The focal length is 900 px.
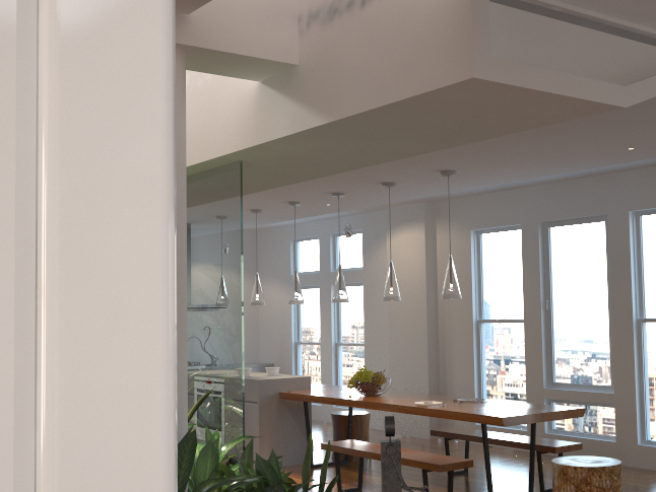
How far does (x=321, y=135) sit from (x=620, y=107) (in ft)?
4.39

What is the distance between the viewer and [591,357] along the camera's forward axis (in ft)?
28.2

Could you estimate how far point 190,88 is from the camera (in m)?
5.02

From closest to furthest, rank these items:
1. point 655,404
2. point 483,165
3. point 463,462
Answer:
1. point 463,462
2. point 483,165
3. point 655,404

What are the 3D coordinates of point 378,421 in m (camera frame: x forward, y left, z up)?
(11.11, -0.62, -2.17)

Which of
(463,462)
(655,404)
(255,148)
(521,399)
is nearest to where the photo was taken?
(255,148)

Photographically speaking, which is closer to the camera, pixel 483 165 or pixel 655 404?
pixel 483 165

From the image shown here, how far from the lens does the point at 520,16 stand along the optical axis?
11.7 feet

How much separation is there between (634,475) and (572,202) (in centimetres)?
264

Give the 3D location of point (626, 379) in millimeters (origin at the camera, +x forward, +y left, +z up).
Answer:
(8188, -2732, -1229)

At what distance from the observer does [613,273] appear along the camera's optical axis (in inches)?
328

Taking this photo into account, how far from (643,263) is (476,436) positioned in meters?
2.29

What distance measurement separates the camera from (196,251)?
5222 millimetres

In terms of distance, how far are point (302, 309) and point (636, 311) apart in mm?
5596

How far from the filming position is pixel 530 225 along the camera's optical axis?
9.19m

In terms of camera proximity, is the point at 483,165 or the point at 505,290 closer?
the point at 483,165

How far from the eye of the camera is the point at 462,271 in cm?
998

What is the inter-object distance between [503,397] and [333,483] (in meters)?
5.84

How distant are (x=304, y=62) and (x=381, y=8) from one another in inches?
22.4

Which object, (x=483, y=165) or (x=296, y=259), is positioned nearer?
(x=483, y=165)

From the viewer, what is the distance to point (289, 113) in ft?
13.7

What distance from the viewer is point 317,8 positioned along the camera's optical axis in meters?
4.02

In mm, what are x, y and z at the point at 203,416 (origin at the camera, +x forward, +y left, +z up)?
(5092, 702, -964)
